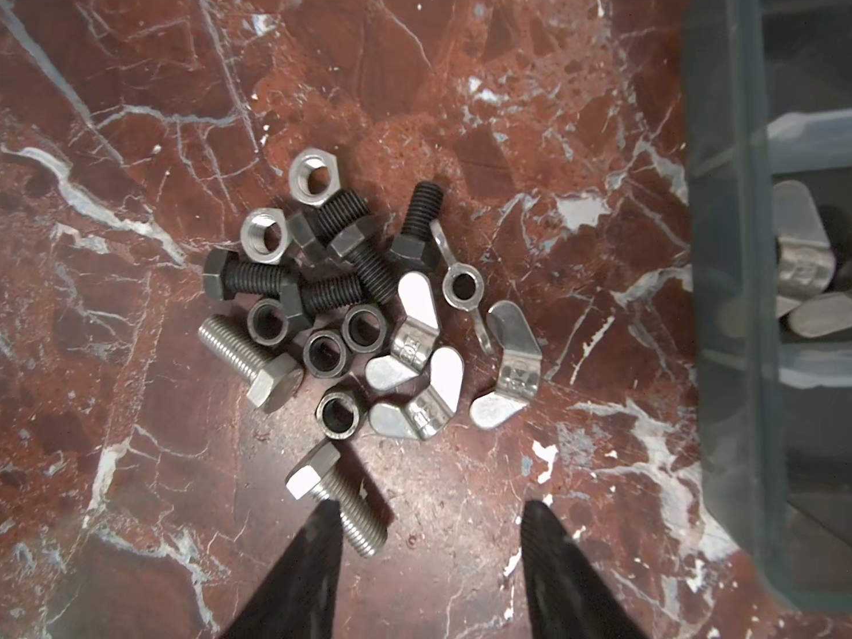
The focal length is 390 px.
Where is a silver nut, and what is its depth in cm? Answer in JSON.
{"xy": [316, 159], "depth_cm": 17.5}
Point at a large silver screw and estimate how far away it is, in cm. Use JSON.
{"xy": [316, 476], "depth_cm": 16.4}
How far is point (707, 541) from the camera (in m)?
0.162
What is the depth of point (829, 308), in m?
0.143
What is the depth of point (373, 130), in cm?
18.2
